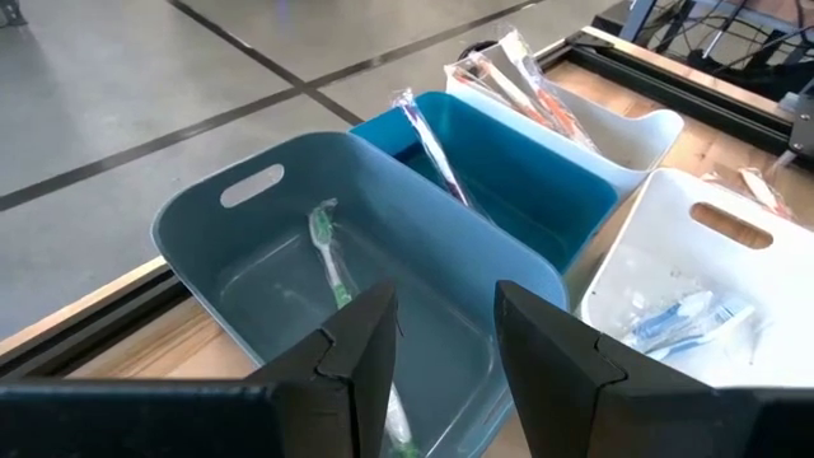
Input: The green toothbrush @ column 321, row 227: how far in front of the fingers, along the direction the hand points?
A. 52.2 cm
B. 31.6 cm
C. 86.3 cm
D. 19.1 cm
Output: D.
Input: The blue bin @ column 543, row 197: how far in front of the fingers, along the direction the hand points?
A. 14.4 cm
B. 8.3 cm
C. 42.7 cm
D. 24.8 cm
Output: D.
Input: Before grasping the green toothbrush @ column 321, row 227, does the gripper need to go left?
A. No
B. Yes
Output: B.
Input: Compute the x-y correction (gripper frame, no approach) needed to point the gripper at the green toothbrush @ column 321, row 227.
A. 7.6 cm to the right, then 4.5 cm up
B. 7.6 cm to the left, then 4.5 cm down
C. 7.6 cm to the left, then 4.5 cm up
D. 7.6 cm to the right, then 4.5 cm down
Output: B.
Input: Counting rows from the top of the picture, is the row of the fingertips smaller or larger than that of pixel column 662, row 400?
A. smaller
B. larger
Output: A.
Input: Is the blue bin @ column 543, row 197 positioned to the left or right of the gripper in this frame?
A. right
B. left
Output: A.
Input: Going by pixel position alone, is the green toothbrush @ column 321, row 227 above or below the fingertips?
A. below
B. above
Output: B.
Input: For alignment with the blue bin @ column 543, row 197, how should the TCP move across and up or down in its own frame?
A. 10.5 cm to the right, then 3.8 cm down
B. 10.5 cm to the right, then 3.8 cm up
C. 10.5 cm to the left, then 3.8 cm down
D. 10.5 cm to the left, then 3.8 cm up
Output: A.
